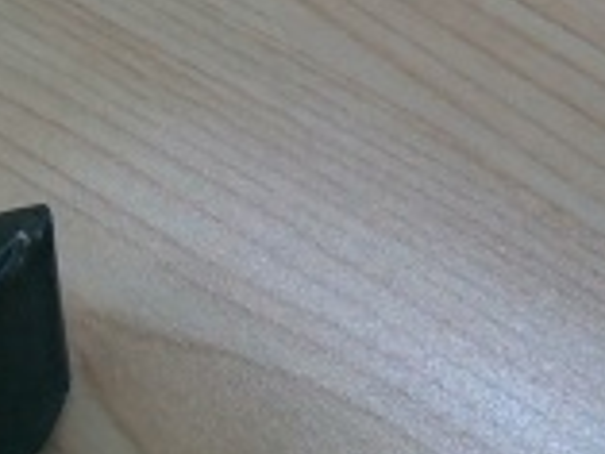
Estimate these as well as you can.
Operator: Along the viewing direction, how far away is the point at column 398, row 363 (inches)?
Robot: 4in
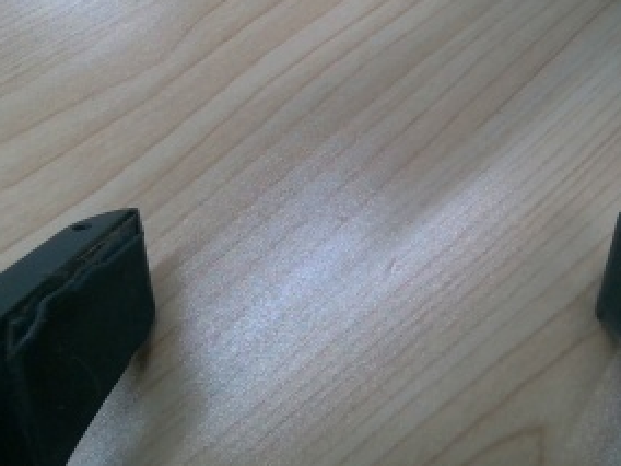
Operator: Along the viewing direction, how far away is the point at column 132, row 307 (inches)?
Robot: 3in
